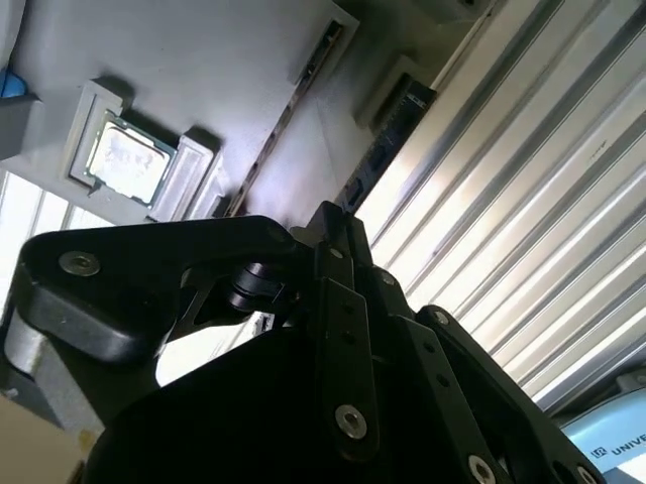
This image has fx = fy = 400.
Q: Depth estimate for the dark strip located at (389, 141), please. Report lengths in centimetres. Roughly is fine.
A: Roughly 14 centimetres.
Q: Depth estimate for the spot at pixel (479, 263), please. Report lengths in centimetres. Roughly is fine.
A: Roughly 24 centimetres.
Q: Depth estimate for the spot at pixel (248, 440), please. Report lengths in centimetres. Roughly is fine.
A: Roughly 6 centimetres.
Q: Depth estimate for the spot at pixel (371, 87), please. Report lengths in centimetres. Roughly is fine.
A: Roughly 19 centimetres.
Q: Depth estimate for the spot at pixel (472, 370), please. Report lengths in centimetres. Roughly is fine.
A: Roughly 10 centimetres.
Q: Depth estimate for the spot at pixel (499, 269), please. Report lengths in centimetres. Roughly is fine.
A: Roughly 24 centimetres.
